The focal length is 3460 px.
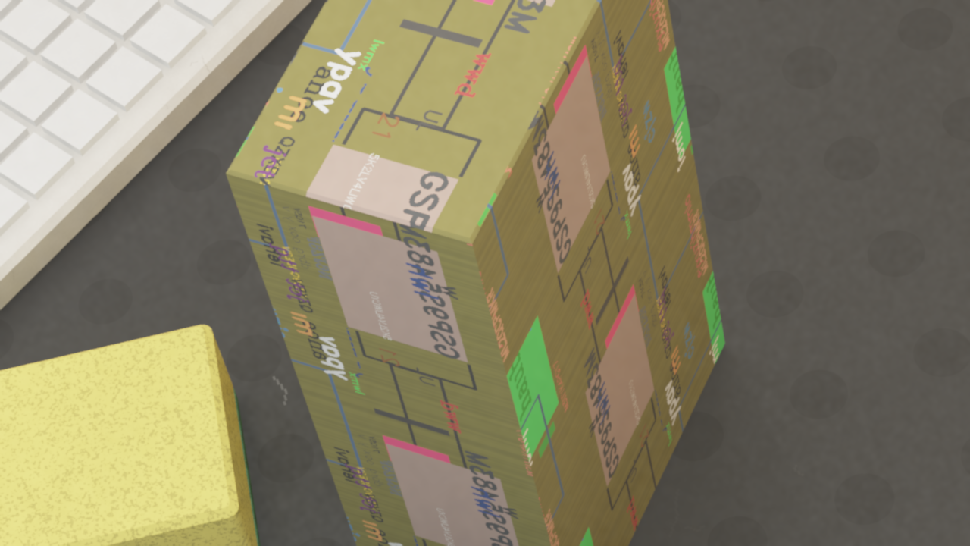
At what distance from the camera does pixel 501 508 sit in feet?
2.779

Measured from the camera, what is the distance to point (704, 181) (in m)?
0.976

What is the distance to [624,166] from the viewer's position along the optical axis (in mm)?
827

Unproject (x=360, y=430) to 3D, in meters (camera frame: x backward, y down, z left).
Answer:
(-0.845, 0.038, 0.030)

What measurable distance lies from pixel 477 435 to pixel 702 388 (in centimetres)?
12.9

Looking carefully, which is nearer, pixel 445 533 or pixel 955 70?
pixel 445 533

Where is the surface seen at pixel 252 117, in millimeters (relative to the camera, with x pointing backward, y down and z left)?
(-1014, -45, 68)

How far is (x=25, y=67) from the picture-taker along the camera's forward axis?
1.020 m

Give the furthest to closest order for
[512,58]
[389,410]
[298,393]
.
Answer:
[298,393] > [389,410] > [512,58]

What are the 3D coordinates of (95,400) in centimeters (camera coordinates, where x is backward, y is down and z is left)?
(-91.9, 3.4, 10.3)

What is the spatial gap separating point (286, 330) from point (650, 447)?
0.129 m

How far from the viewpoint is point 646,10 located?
812 mm

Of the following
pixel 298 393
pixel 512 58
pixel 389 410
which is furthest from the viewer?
pixel 298 393

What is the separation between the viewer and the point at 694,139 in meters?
0.985

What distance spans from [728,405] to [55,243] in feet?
0.664

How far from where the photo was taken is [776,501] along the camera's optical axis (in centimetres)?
91.3

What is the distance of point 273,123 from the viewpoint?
0.775 m

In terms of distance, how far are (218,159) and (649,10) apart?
0.745ft

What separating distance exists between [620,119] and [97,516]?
0.607 ft

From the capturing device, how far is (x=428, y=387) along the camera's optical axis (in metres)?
0.812

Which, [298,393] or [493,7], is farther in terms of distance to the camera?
[298,393]

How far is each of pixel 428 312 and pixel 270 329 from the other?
193 millimetres

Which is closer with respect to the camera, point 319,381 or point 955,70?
point 319,381
